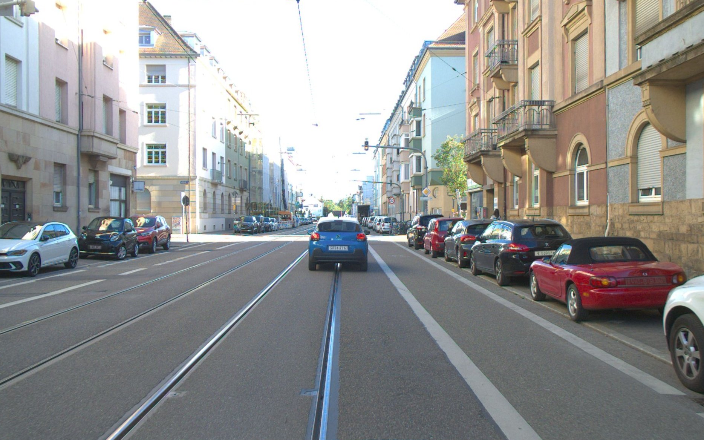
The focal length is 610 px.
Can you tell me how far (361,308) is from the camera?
33.2 ft

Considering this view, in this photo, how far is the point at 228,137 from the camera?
67336 millimetres

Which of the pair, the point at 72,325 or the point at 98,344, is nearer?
the point at 98,344

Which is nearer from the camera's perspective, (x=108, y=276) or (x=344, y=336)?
(x=344, y=336)

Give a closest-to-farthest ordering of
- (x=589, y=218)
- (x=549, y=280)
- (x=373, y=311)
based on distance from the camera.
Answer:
(x=373, y=311) → (x=549, y=280) → (x=589, y=218)

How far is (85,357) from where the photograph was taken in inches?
262

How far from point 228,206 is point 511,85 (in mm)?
43636

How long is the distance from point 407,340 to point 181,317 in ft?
12.3

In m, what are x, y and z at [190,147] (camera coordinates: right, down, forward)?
(-13.70, -5.88, 51.83)

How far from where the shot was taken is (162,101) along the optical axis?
2038 inches

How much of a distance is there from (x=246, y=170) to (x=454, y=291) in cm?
6838

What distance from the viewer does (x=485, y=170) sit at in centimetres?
2864

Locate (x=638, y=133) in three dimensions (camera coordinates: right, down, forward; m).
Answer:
(7.43, -2.13, 15.66)

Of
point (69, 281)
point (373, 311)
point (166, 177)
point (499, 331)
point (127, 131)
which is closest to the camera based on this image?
point (499, 331)

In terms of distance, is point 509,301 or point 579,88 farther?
point 579,88

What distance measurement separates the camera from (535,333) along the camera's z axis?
27.8ft

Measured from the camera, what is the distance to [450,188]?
159ft

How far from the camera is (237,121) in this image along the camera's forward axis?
71.5m

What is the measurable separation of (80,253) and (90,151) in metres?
10.4

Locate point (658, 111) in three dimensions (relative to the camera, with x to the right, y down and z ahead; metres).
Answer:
(6.51, -2.20, 12.84)

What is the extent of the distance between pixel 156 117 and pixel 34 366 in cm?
5358

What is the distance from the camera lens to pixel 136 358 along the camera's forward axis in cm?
667

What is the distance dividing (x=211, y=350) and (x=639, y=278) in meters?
6.14
